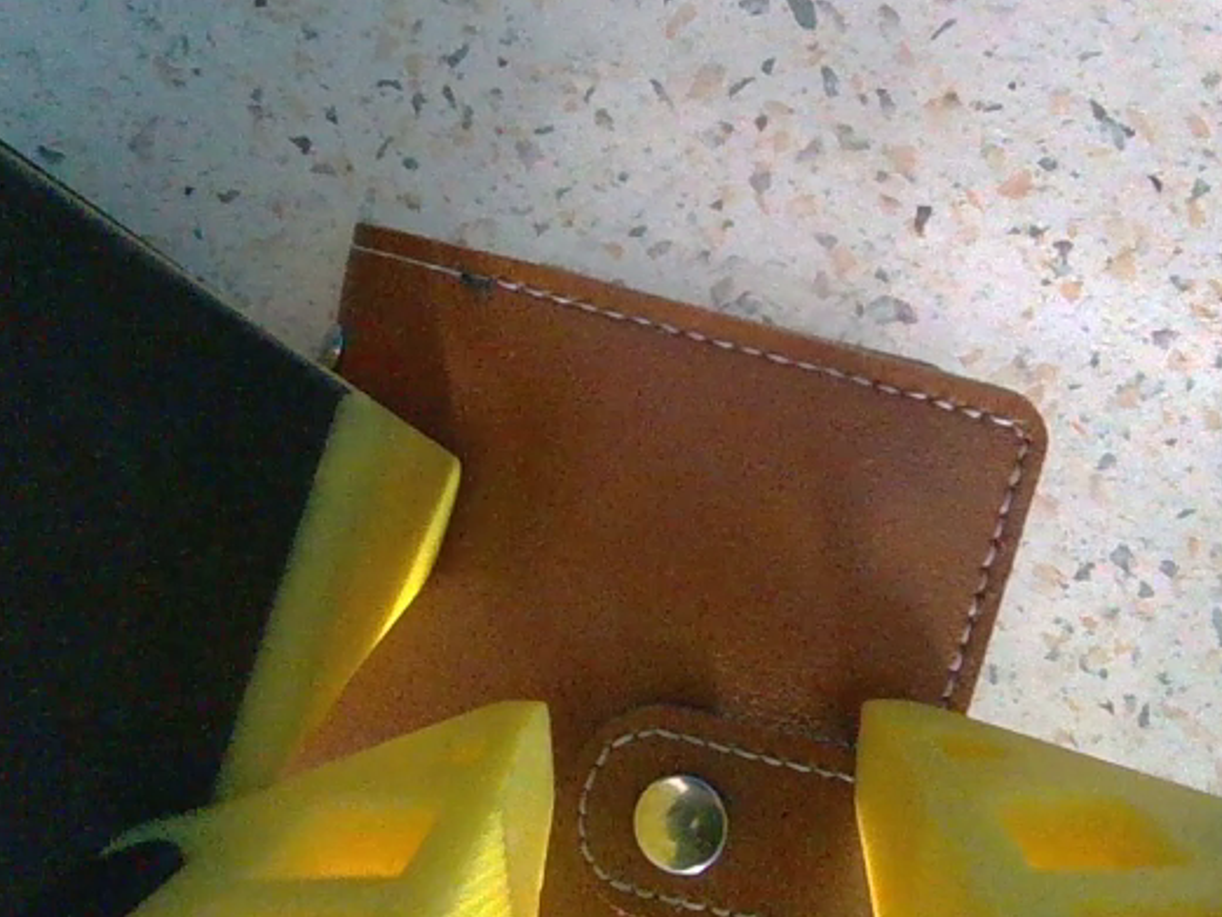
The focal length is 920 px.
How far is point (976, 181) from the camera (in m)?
0.113
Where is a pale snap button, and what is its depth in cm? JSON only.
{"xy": [681, 822], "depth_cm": 9.8}
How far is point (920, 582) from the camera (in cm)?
10.2
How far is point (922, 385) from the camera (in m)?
0.103
